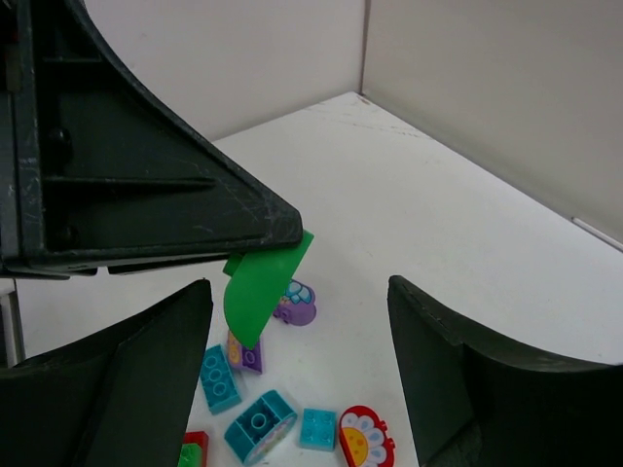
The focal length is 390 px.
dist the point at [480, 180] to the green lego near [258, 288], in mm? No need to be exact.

573

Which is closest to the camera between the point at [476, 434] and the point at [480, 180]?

point at [476, 434]

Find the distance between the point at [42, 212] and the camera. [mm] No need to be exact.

104

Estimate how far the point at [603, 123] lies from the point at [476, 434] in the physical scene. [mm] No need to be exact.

568

